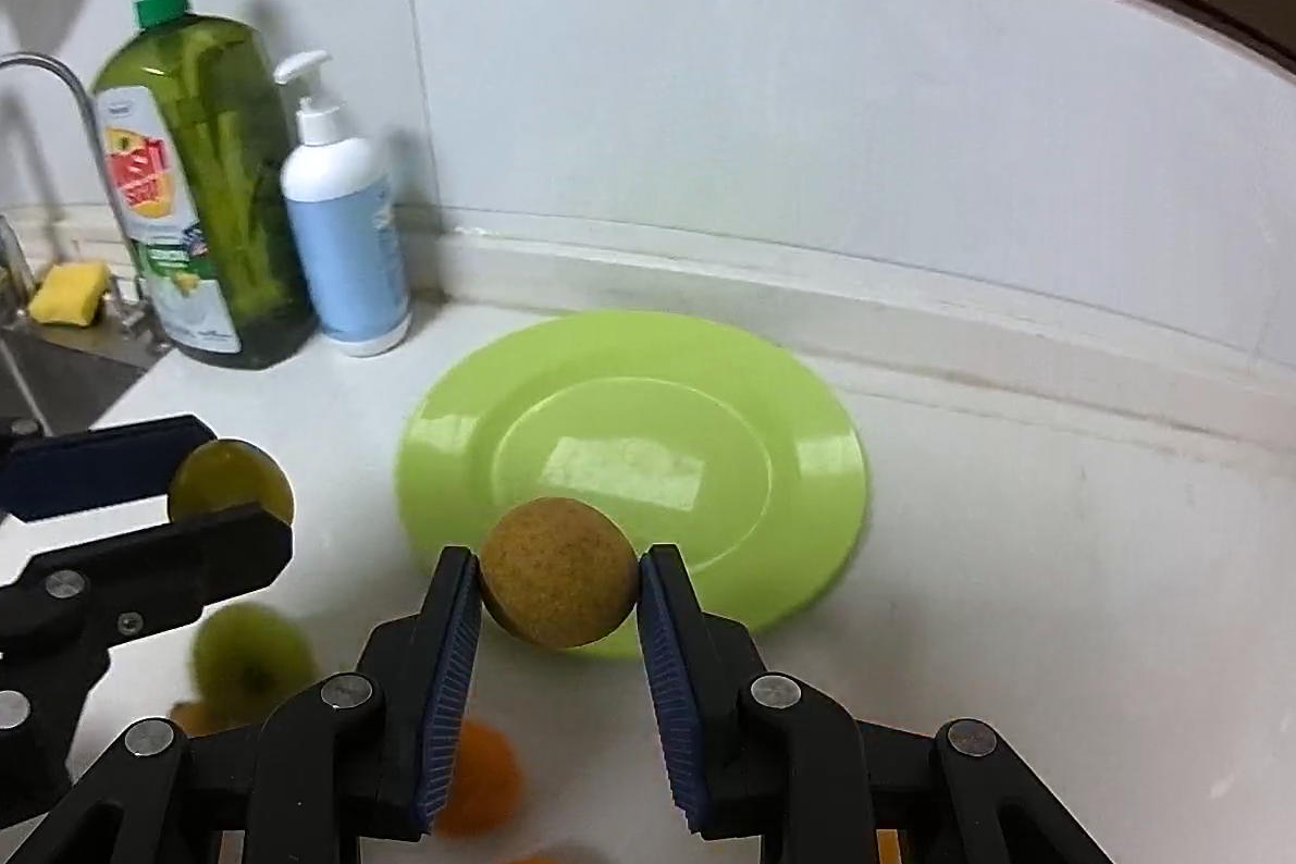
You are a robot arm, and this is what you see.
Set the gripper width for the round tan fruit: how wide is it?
The round tan fruit: about 2.9 cm.

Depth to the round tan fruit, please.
That's 10.9 cm.

